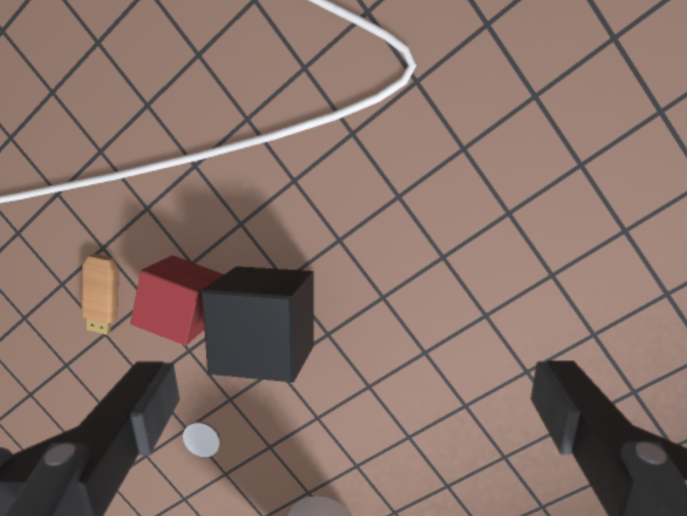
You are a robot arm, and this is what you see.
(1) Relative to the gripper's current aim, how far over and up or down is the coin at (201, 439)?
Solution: 10.0 cm left, 15.1 cm down
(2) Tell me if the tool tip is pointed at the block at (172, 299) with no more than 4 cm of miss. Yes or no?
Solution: No
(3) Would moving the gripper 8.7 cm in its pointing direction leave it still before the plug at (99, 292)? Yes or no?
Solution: Yes
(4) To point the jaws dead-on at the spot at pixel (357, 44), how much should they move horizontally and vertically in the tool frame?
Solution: 0.2 cm right, 8.3 cm up
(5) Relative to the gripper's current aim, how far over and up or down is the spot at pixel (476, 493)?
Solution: 7.4 cm right, 16.7 cm down
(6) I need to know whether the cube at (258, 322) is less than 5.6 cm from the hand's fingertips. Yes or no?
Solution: No
